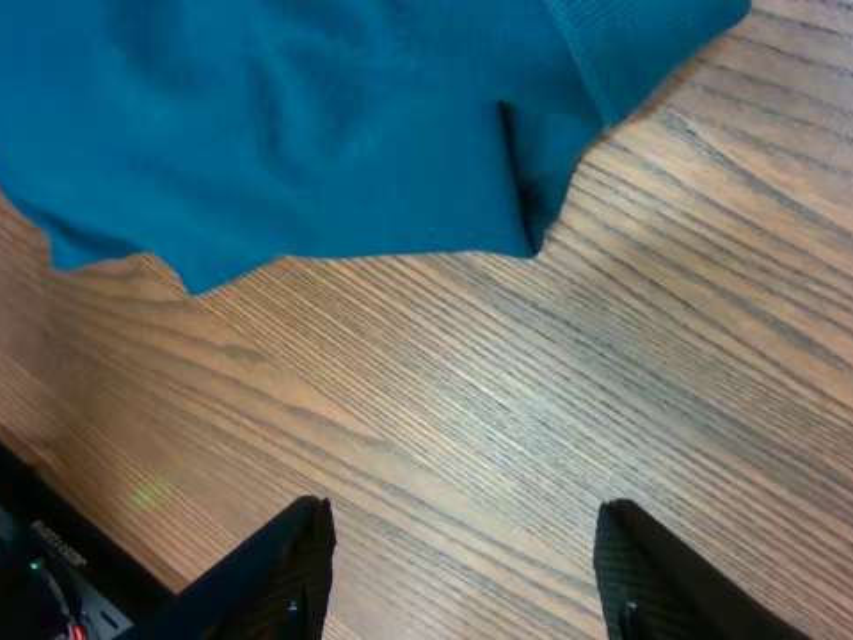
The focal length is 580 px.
Would the navy garment at x=224, y=136 remain out ahead of the end effector after it moves 10 cm forward?
=> yes
vertical offset of the navy garment at x=224, y=136 from the tool axis in the tool frame (centimetres)?
=> up: 4.3 cm
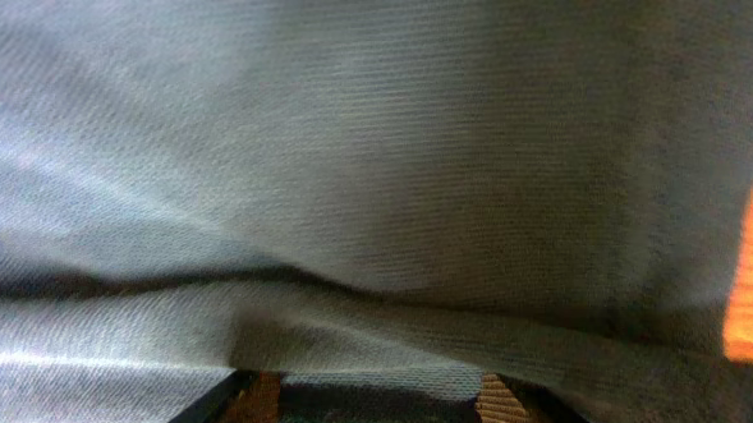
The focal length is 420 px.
vertical offset of the cloth at x=333, y=189 from the tool axis in the tool frame (centimetres)?
=> up: 4.6 cm
